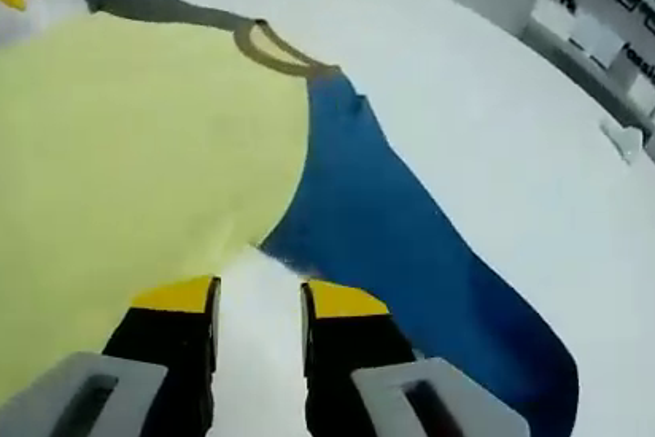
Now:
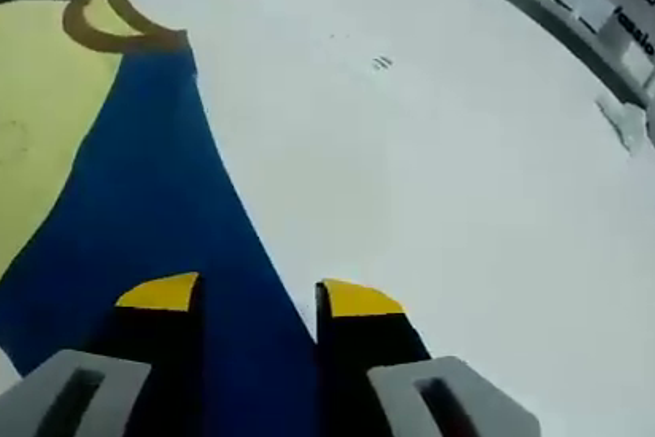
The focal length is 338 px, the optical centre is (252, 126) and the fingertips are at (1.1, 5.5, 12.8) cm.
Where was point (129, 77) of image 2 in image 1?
[317, 96]
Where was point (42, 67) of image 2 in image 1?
[240, 79]
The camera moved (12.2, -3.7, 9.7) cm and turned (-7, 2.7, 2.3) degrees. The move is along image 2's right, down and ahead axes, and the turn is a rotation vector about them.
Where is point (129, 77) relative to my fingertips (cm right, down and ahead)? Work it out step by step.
Match in image 1: (317, 96)
Lens distortion: small
Corrected for the turn = (317, 96) rotated by (7, -2.7, -2.3) degrees = (300, 52)
Disparity in x = 300 - 129 = 171 px
Pixels from centre = 300 - 252 = 48 px
Depth = (focal length * move right - pixels from centre * move ahead) / disparity = (338 * 12.2 - 48 * 9.7) / 171 = (4123.6 - 465.6) / 171 = 3658 / 171 = 21.4 cm
Right of the camera ~ -8.2 cm
Down from the camera ~ -3.3 cm
Offset = (right, down, depth) - fingertips = (-8.2, -3.3, 21.4) - (1.1, 5.5, 12.8) = (-9.3, -8.8, 8.6) cm
Between the fingers? no
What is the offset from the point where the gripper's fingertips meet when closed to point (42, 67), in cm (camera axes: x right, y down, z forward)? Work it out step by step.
Match in image 1: (240, 79)
Lens distortion: too large to triangulate
Estimated depth ~ 20.4 cm
Right of the camera ~ -15.0 cm
Down from the camera ~ -4.2 cm
Offset = (right, down, depth) - fingertips = (-15.0, -4.2, 20.4) - (1.1, 5.5, 12.8) = (-16.1, -9.7, 7.6) cm
Between the fingers? no
